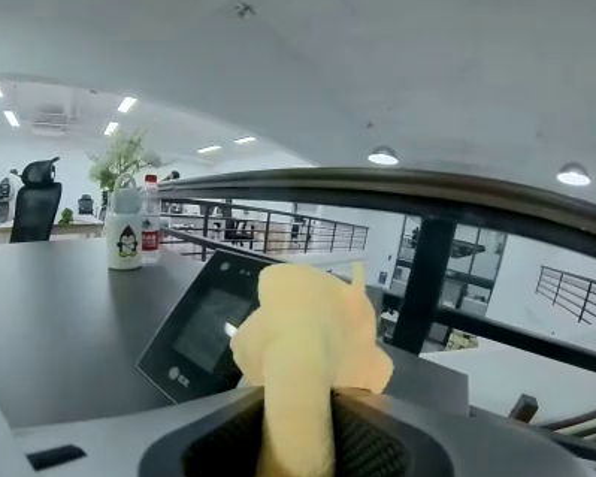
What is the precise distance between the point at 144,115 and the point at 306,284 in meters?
6.71

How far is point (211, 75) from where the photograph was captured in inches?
99.41

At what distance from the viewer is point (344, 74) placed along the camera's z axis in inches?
127.26

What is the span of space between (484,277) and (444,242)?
740.8 centimetres

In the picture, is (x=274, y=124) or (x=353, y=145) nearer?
(x=274, y=124)

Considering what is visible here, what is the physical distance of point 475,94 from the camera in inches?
105.28

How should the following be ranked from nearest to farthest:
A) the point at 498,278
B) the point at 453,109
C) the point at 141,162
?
1. the point at 141,162
2. the point at 453,109
3. the point at 498,278

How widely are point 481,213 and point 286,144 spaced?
3906 mm

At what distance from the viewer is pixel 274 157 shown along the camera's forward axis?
6.33 meters

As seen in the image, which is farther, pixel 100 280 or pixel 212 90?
pixel 212 90

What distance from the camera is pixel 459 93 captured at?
2.82 meters

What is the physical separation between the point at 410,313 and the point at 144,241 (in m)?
0.62

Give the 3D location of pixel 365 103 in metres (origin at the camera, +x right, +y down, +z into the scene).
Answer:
(1.210, -2.505, 3.827)

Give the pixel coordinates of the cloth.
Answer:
(306, 346)

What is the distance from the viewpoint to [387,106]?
375.5 cm

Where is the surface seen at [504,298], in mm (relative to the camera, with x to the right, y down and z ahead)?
(5971, 1512, 4930)

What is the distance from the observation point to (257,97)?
308.1 cm

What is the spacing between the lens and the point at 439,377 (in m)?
0.22
